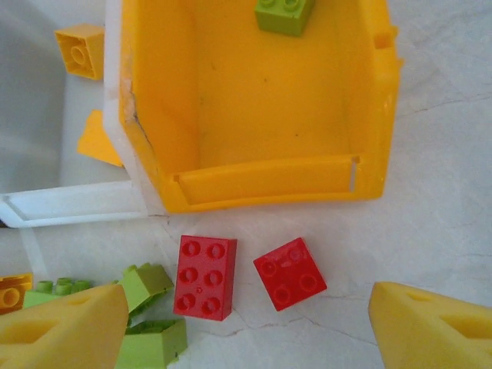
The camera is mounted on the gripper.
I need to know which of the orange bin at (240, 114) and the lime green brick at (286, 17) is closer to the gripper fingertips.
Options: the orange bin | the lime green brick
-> the orange bin
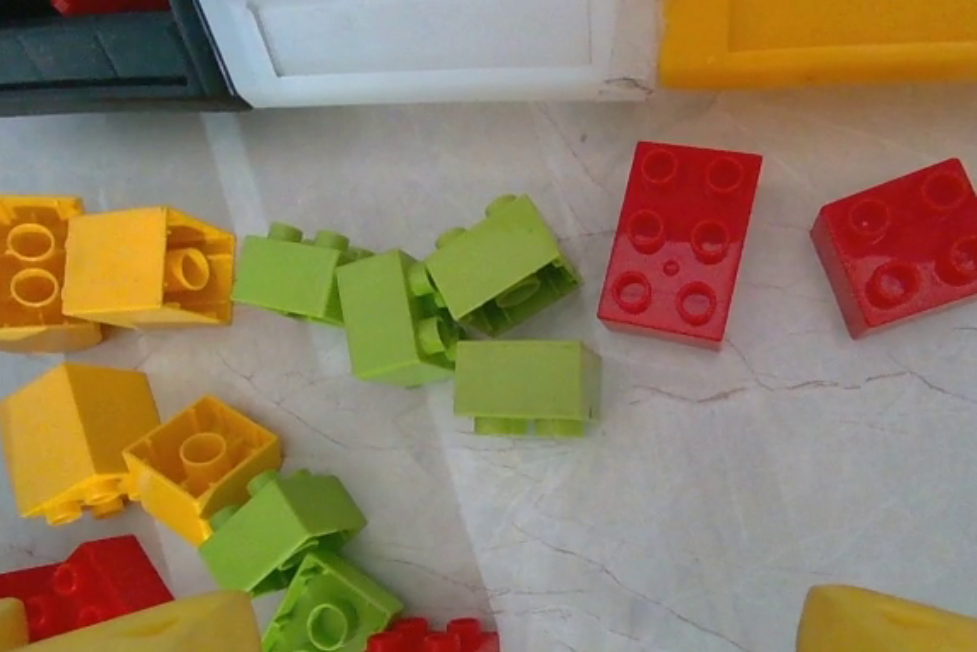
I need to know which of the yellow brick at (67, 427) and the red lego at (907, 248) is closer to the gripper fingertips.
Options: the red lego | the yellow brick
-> the red lego
